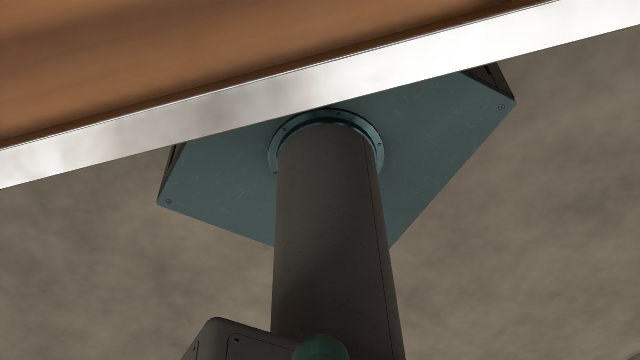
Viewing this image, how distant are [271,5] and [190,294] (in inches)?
60.67

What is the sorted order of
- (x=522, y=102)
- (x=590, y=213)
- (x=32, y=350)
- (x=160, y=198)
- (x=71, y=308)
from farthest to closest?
(x=32, y=350) > (x=71, y=308) > (x=590, y=213) > (x=522, y=102) > (x=160, y=198)

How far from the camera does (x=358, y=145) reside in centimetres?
99.9

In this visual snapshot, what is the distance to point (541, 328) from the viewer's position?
1.913 m

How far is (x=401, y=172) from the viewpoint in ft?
3.661

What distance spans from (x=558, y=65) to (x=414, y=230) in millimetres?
556

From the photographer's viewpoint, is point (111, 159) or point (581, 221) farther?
point (581, 221)

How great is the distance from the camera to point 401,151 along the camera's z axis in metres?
1.085

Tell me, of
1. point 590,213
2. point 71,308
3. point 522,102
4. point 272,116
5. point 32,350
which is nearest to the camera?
point 272,116

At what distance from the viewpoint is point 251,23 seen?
33.8cm

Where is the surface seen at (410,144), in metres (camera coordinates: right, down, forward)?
(0.159, -0.062, 1.076)

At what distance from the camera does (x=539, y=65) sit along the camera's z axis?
4.337 ft

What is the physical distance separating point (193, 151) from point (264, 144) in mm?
126

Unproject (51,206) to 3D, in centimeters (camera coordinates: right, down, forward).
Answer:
(-67.8, 6.7, 154.4)

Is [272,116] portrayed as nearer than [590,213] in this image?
Yes

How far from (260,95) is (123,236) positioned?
53.76 inches

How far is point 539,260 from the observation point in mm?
1715

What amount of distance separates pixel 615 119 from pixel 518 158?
23.1cm

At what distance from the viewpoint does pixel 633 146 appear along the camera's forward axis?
57.79 inches

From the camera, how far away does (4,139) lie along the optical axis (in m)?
0.383

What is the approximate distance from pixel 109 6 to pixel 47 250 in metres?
1.479

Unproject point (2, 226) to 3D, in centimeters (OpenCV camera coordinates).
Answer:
(-82.2, 12.0, 158.4)

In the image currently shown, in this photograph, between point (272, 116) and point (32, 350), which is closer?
point (272, 116)
